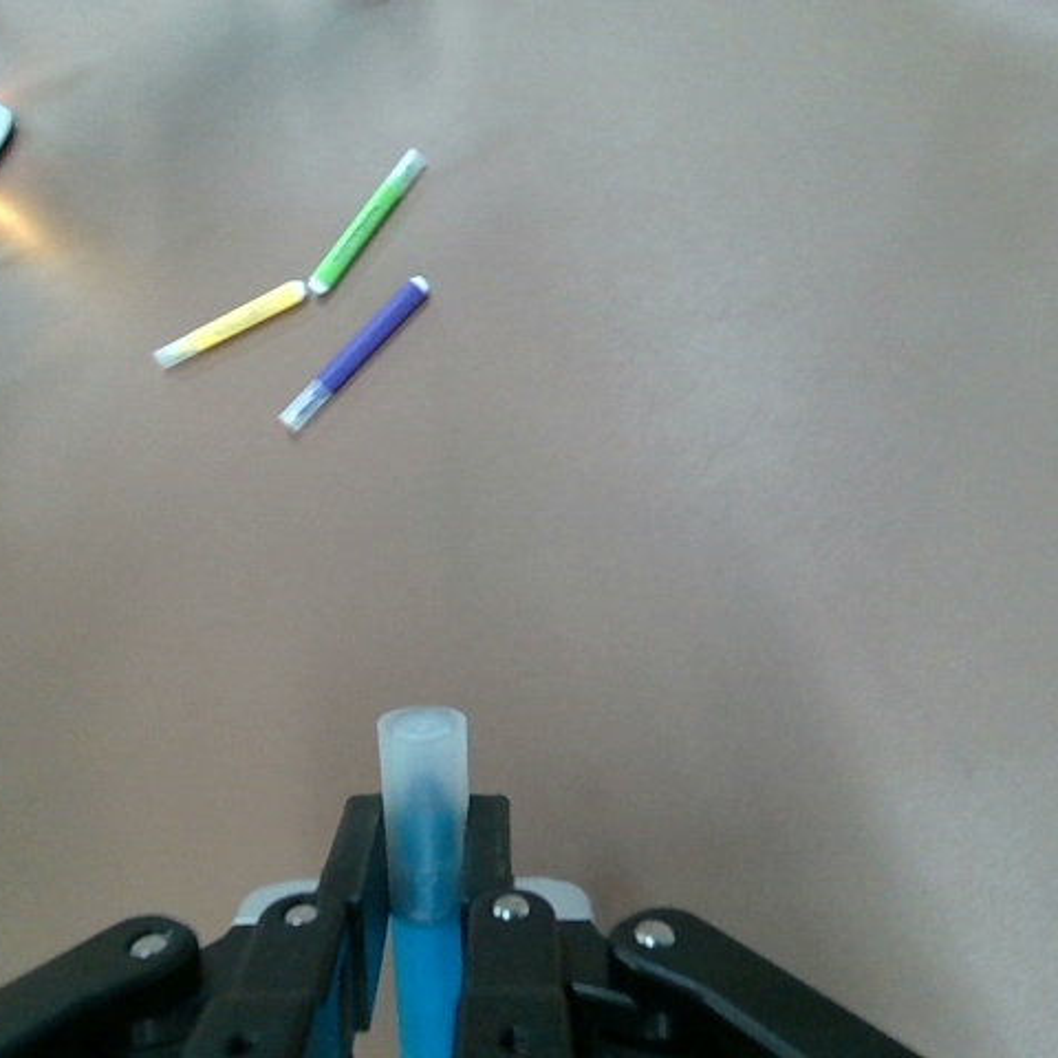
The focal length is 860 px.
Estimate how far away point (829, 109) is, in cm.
50.3
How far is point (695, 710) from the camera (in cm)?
37.9
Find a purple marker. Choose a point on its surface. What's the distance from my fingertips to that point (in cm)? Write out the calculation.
Where the fingertips would meet: pixel (427, 843), depth ≈ 16.4 cm
Purple marker: pixel (373, 336), depth ≈ 56.2 cm
Forward = object depth - fingertip depth = 56.2 - 16.4 = 39.8 cm
Right of the fingertips ≈ -6.2 cm
Down from the fingertips ≈ -18.9 cm
Straight-line distance = √(forward² + right² + down²) = √(39.8² + (-6.2)² + (-18.9)²) = 44.5 cm
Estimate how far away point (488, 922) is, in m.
0.12
